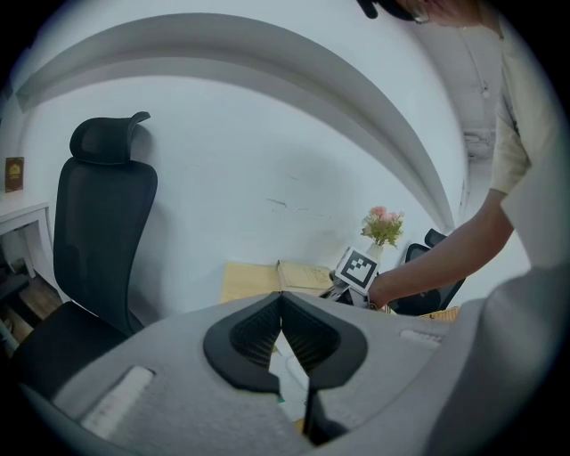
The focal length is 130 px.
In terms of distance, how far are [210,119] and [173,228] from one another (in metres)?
0.372

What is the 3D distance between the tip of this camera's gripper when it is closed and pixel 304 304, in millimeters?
31

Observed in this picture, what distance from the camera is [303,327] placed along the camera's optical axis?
7.1 centimetres

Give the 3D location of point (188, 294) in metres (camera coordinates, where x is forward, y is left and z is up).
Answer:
(0.448, 0.396, -0.277)

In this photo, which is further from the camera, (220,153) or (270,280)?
(270,280)

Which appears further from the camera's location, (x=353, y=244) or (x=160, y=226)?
(x=353, y=244)

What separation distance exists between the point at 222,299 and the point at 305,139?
0.563m

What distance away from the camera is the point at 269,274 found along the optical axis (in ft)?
1.538

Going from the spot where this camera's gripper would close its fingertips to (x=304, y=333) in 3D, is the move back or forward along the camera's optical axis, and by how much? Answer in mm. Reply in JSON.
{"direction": "back", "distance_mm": 40}

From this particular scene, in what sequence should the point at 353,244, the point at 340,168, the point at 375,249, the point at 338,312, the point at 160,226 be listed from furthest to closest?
the point at 353,244
the point at 340,168
the point at 375,249
the point at 160,226
the point at 338,312

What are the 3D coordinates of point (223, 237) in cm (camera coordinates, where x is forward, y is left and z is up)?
(43.8, 21.3, -3.6)

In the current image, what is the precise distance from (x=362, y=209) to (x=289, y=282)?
49.4 cm

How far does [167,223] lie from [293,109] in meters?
0.583

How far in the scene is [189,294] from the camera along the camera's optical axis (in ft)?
1.471

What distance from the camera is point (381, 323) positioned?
50mm

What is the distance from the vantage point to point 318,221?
53.4cm

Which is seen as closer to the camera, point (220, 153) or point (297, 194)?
point (220, 153)

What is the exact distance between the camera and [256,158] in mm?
401

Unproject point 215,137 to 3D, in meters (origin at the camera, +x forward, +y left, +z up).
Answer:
(0.343, 0.213, 0.276)

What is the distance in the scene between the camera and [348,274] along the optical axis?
21.6 centimetres

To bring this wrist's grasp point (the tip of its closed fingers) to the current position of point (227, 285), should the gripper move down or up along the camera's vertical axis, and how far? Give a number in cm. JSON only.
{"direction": "down", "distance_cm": 11.7}

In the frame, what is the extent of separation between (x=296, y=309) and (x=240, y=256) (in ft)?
1.429

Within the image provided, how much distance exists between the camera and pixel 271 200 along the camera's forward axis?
0.455 m

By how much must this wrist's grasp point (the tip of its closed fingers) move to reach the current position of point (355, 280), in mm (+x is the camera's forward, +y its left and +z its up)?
(99, -115, -41)

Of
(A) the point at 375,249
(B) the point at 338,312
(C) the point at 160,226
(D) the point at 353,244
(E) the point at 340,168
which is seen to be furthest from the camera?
(D) the point at 353,244

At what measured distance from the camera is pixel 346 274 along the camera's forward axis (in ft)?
0.711

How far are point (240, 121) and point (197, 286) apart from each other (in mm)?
614
